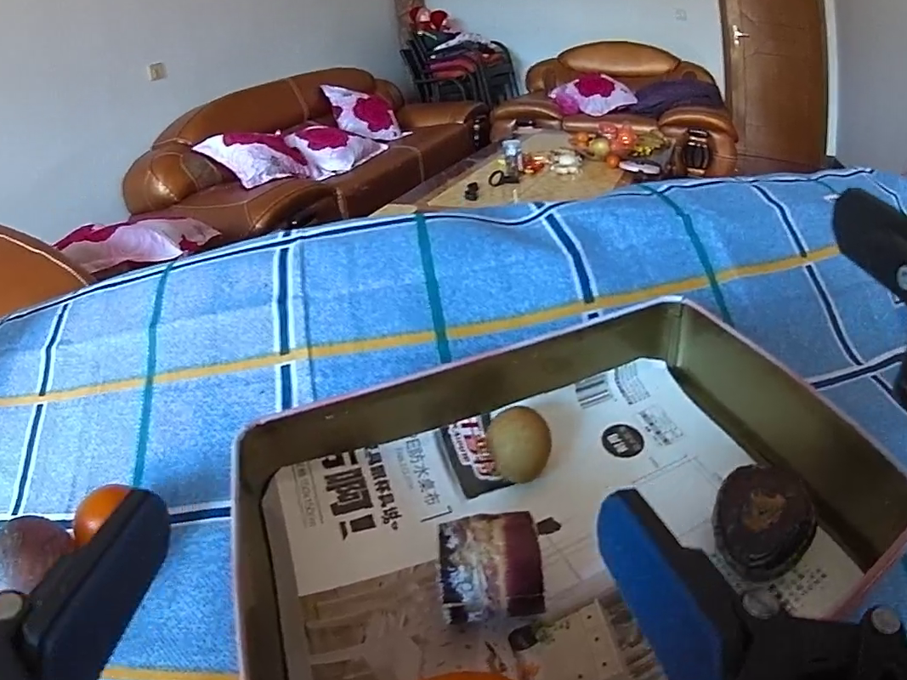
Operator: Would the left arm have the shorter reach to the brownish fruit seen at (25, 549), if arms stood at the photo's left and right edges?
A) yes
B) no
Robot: A
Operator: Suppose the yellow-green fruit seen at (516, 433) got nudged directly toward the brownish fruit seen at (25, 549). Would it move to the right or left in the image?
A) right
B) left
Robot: B
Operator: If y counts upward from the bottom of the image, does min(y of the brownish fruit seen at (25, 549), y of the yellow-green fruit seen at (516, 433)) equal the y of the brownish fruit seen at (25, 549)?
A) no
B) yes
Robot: B
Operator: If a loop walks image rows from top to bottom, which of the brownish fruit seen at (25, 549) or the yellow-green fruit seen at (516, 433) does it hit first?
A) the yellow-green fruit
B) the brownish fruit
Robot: A
